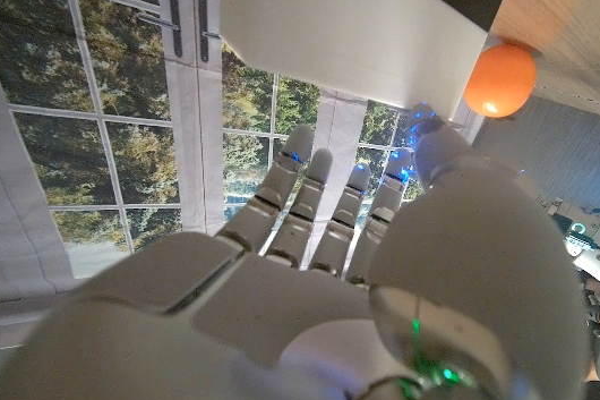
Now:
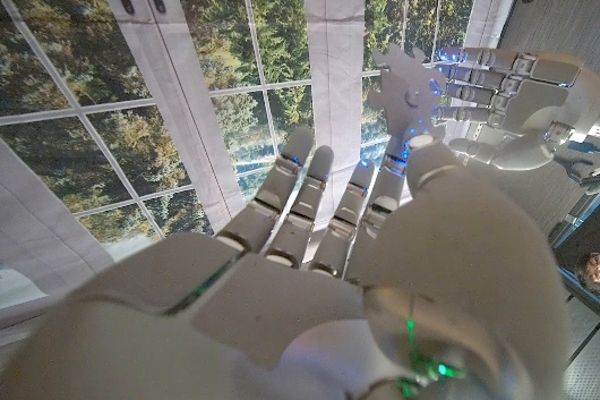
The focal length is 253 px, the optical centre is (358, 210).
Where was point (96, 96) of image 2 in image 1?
[121, 109]
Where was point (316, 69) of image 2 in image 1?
[320, 132]
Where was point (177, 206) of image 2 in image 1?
[157, 221]
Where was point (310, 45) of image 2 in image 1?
[319, 113]
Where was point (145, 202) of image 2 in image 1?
[127, 210]
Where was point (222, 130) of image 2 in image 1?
[224, 162]
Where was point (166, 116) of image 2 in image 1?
[178, 139]
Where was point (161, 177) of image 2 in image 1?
[152, 190]
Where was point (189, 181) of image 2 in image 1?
[178, 200]
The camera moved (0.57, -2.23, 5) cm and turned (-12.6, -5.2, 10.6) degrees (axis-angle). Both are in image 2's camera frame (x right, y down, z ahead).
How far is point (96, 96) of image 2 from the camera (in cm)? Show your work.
Same point in image 1: (121, 109)
Lens distortion: small, but non-square pixels can throw off triangulation
Depth ≈ 46.1 cm
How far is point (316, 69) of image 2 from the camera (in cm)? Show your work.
Same point in image 1: (320, 132)
Lens distortion: small, but non-square pixels can throw off triangulation
Depth ≈ 62.3 cm
